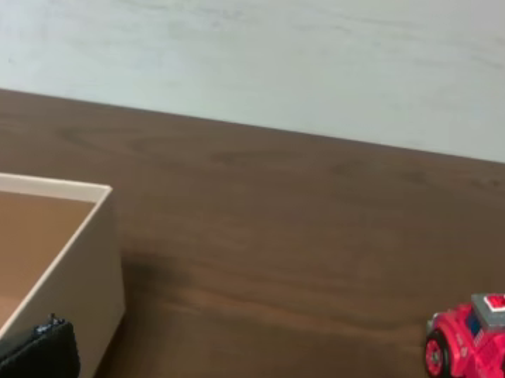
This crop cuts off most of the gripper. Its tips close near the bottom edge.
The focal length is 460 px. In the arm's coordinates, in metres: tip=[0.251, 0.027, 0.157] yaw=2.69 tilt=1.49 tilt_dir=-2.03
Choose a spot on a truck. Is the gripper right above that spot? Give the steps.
Truck: at (477, 363)
Going straight down, the gripper lands: below the image
Gap right in the image ≈ 0.111 m
Gap up in the image ≈ 0.110 m
Image right, in the arm's axes = (cos(yaw), sin(yaw)) = (cos(2.69), sin(2.69)) = (-0.900, 0.436)
Image up, in the arm's axes = (-sin(yaw), cos(yaw)) = (-0.436, -0.900)
Move = gap right × image right + gap up × image up = 0.111 × (-0.900, 0.436) + 0.110 × (-0.436, -0.900) = (-0.148, -0.051) m
New position = tip + move = (0.251, 0.027) + (-0.148, -0.051) = (0.103, -0.024) m
Length of the move = √((-0.148)² + (-0.051)²) = 0.157 m
Lined up (within 0.02 m)? 0.157 ≥ 0.02, so no
